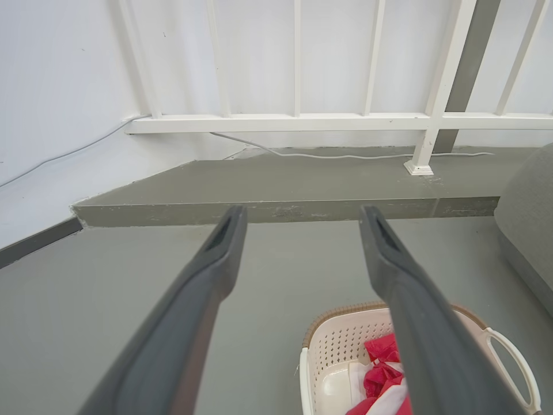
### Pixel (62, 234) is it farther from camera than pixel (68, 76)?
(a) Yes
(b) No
a

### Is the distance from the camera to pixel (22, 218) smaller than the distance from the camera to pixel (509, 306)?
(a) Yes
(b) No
b

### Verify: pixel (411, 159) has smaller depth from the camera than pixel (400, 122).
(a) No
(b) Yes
a

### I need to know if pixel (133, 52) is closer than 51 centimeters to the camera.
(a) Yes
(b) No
b

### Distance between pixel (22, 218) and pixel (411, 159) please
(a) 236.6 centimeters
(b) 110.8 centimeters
b

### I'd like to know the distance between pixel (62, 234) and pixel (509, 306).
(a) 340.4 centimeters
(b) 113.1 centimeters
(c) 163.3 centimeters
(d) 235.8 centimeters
b

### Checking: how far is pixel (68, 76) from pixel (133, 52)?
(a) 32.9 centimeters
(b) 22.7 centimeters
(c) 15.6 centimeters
c

